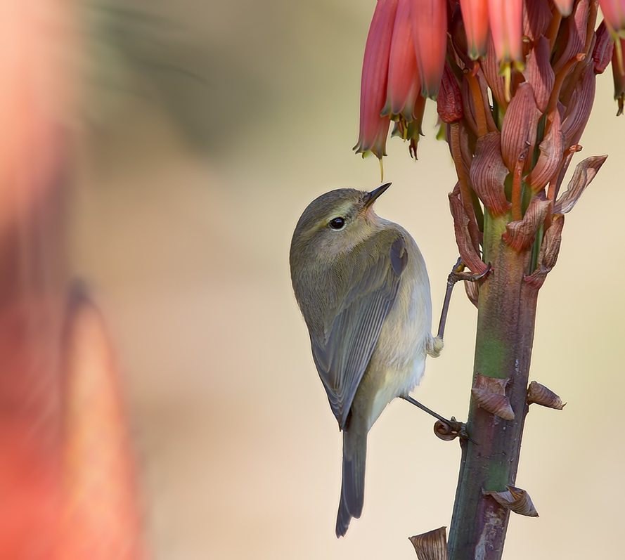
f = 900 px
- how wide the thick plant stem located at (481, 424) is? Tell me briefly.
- About 1.5 cm across.
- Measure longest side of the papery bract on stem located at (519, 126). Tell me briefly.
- About 2.6 cm, I think.
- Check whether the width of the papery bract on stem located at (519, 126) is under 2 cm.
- yes
